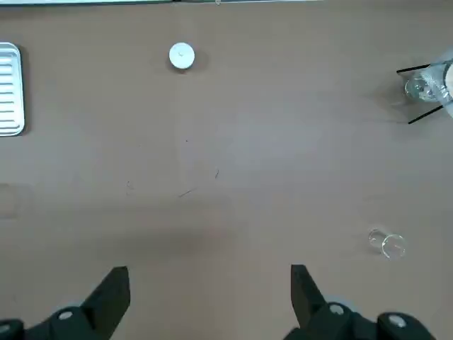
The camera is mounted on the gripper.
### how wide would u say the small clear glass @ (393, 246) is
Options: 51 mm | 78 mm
51 mm

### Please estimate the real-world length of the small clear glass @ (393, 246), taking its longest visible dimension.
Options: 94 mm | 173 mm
94 mm

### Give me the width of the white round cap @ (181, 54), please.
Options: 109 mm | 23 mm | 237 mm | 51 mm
51 mm

